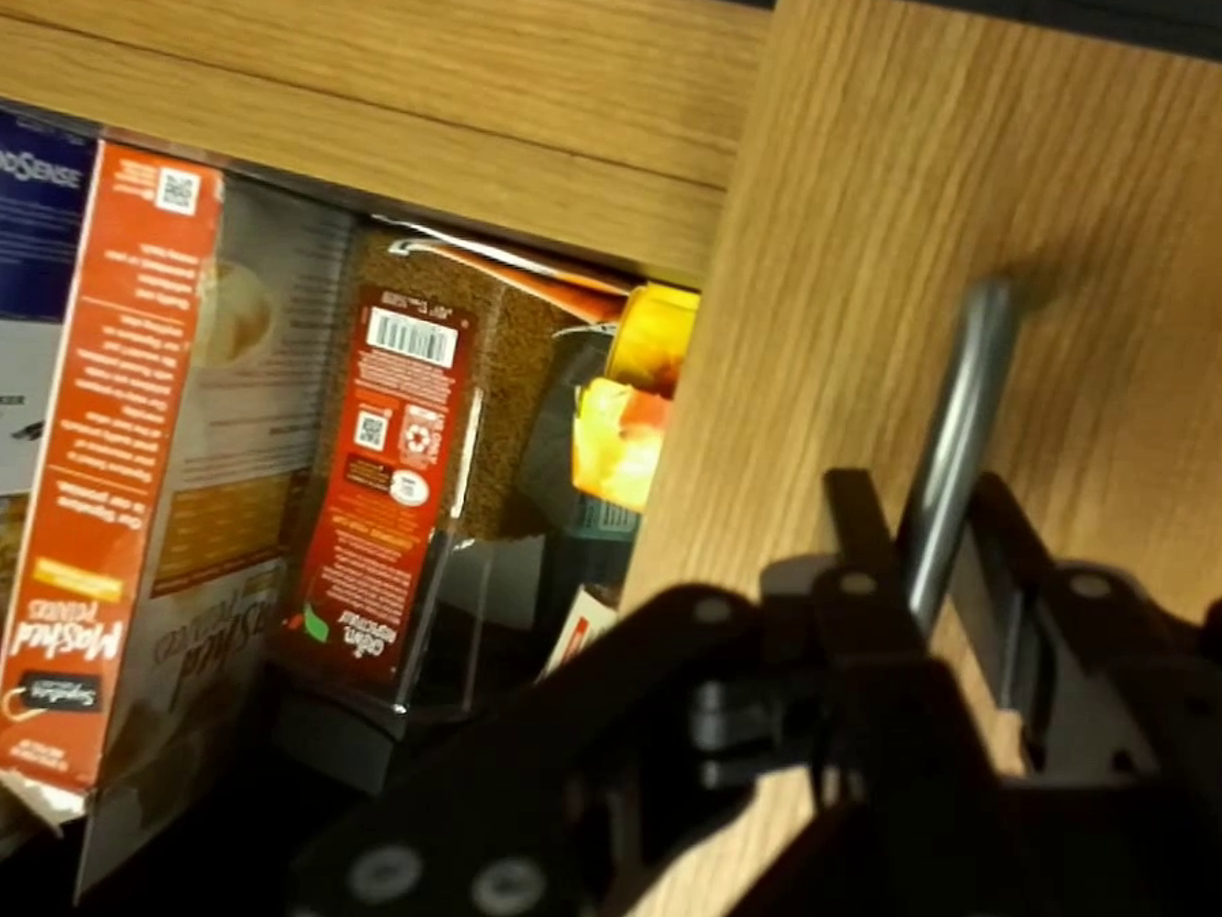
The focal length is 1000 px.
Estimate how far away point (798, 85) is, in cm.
17.8
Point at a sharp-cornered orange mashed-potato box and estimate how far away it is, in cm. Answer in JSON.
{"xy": [187, 400], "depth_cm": 32.6}
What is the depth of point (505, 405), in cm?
36.9
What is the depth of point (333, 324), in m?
0.399
